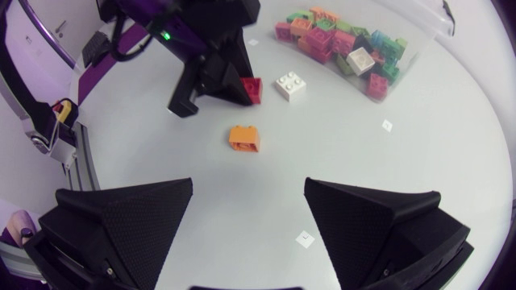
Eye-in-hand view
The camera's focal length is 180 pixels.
In the frame, the orange brick at (244, 137) relative to the container at (366, 37) is on the left.
The vertical direction in the picture that takes the orange brick at (244, 137) to the container at (366, 37) is up.
